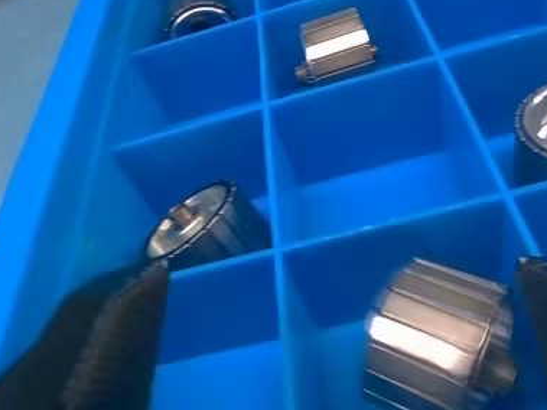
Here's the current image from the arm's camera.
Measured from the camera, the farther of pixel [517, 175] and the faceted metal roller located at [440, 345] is pixel [517, 175].
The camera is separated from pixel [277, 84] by 20.4 centimetres.
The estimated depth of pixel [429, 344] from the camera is 11.0 centimetres.
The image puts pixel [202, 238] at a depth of 15.2 centimetres.
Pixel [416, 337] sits 11.2 centimetres from the camera.
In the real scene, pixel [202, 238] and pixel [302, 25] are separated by 9.5 centimetres, point to point.
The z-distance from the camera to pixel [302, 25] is 20.4 centimetres.
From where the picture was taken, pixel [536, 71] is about 16.5 centimetres away.
